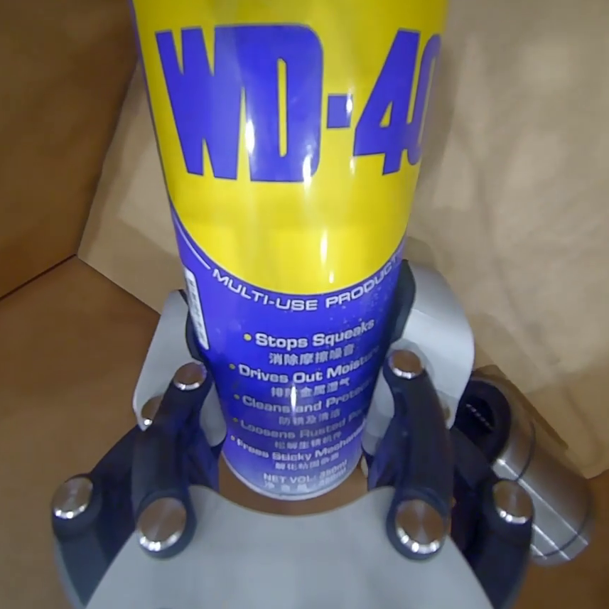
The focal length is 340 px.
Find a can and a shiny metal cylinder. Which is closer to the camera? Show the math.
Can: at (290, 52), depth ~ 5.2 cm
Shiny metal cylinder: at (530, 459), depth ~ 12.0 cm
Comparison: 5.2 < 12.0
Closer: can
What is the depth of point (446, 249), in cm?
12.1
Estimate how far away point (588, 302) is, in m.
0.118
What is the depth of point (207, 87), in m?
0.056
